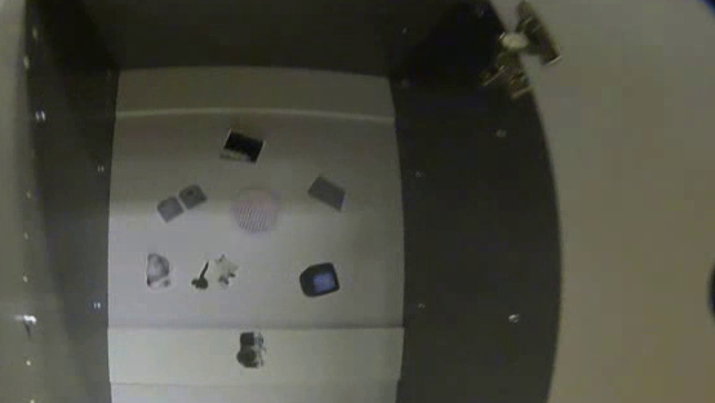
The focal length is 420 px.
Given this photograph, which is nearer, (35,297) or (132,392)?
(35,297)

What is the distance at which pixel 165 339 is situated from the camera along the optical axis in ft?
1.287

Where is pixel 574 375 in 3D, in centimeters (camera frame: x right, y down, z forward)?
(14.8, 10.7, 22.3)

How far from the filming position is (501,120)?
0.323 m

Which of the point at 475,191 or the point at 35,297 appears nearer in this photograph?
the point at 35,297

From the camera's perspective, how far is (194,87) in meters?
0.474

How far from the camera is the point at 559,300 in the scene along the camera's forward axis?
25.3cm

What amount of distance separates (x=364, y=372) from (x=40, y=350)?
0.355 metres

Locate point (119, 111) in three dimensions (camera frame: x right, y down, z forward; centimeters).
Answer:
(-26.6, -13.7, 43.8)

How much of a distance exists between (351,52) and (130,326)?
437mm

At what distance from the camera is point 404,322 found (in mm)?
480

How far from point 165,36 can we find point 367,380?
490mm

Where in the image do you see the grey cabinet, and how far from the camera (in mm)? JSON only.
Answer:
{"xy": [248, 12], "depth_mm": 359}

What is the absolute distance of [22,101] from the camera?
207 millimetres

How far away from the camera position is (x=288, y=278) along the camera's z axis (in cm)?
45.6

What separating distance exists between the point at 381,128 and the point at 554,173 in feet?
0.980

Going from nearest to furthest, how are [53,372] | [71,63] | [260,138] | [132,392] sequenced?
1. [53,372]
2. [71,63]
3. [132,392]
4. [260,138]

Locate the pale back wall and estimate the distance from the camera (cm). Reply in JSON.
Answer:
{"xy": [251, 244], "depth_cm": 45.2}

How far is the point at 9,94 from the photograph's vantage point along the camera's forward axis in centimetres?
18.9
